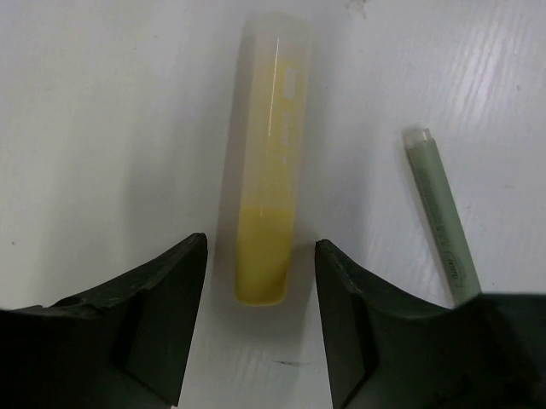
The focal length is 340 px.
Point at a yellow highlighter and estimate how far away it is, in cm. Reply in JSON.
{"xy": [281, 34], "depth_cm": 14.2}
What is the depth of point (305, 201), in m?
0.15
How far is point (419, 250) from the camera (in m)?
0.15
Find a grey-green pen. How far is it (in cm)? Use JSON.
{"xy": [429, 174], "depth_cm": 14.3}
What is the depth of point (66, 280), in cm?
15.1
